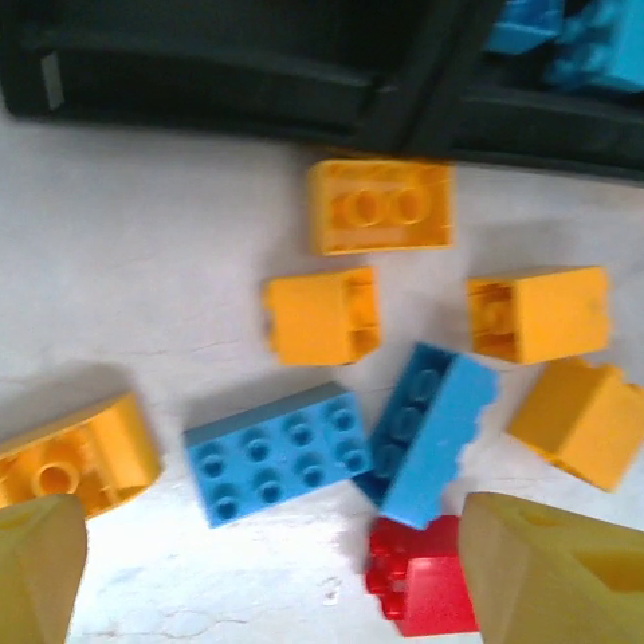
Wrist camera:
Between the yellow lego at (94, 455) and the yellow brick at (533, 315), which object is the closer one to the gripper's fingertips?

the yellow lego

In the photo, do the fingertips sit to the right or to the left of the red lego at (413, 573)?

left

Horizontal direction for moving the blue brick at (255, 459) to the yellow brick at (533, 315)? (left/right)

right

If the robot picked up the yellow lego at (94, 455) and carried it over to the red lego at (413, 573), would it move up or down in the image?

down

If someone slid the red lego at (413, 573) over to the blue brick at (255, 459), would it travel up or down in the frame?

up

